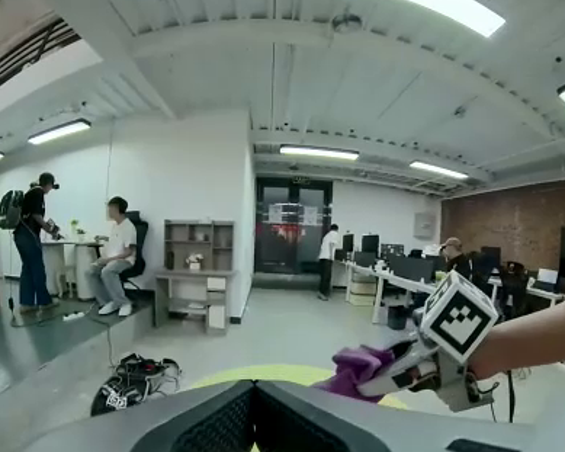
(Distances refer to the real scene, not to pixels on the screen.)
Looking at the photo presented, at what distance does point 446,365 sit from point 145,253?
9.942 feet

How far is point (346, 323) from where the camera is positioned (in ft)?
9.535

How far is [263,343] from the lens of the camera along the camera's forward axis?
2.099 meters

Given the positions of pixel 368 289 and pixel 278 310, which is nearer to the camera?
pixel 278 310

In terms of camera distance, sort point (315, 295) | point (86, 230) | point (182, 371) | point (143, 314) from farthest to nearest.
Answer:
point (315, 295)
point (86, 230)
point (143, 314)
point (182, 371)

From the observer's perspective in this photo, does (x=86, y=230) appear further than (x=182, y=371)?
Yes

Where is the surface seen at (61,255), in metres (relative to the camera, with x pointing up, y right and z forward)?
(-0.249, -3.020, 2.145)

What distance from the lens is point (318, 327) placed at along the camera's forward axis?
2678mm

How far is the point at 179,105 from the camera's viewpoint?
2645 millimetres

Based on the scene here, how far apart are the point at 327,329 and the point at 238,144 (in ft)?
8.649

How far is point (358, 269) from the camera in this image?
3.744m

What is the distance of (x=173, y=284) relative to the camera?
2.508 meters

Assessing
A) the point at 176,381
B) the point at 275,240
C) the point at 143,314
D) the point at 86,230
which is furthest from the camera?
the point at 275,240

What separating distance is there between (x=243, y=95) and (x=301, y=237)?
3200 mm

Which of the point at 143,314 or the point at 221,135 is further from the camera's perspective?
the point at 221,135

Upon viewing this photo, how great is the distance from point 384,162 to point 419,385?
15.655 ft

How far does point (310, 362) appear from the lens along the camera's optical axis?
70.19 inches

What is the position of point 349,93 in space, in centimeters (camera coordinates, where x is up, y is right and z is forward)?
(159.2, 80.6, 250.5)

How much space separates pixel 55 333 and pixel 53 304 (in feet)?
3.250

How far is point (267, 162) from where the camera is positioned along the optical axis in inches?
184.23

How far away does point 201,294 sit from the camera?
252.8 cm

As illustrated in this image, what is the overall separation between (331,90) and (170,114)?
6.372 ft

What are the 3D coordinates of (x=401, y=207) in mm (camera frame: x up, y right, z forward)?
(524, 2848, 5090)
